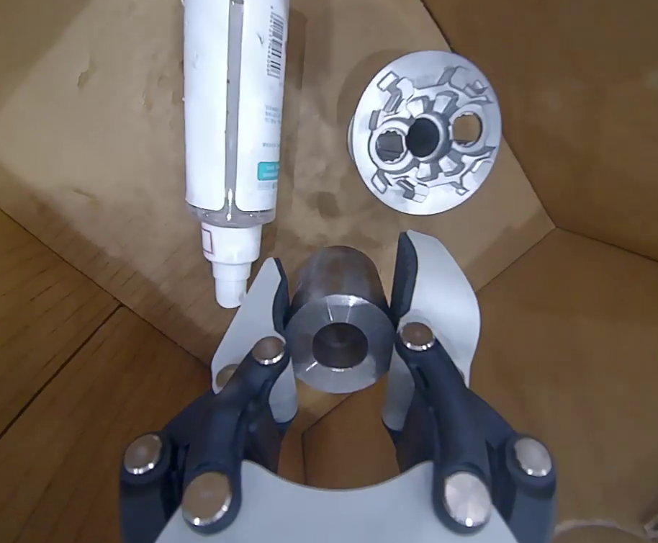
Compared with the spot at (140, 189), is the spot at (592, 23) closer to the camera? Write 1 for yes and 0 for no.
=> 1
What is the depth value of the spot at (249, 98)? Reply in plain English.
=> It's roughly 5.1 inches from the lens.
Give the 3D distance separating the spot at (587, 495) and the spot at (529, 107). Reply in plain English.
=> It's about 6.1 inches.
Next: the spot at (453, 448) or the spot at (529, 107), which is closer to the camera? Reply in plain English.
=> The nearer one is the spot at (453, 448).
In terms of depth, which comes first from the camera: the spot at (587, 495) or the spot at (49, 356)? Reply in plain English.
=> The spot at (587, 495), by the look of it.
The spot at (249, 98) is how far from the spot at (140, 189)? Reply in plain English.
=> Just about 3.4 inches.
